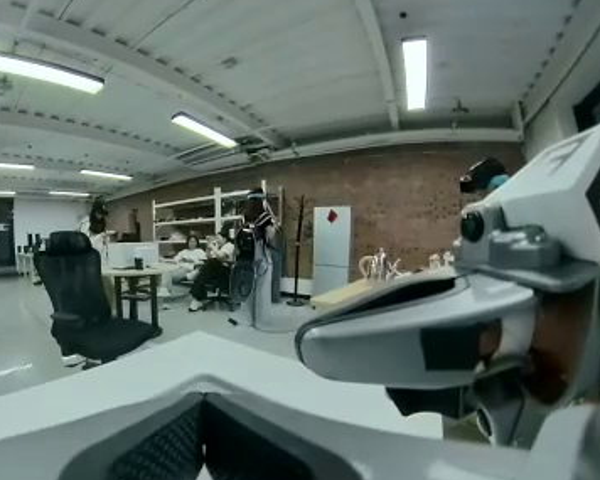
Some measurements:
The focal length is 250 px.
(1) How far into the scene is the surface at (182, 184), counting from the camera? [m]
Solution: 3.84 metres
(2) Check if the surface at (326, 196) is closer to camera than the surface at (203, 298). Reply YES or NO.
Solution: NO
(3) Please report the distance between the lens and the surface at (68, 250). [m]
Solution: 0.85 metres
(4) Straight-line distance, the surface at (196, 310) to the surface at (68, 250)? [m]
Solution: 1.56 metres
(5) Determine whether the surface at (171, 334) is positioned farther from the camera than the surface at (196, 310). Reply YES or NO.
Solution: NO
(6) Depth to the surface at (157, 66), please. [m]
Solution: 1.44 metres
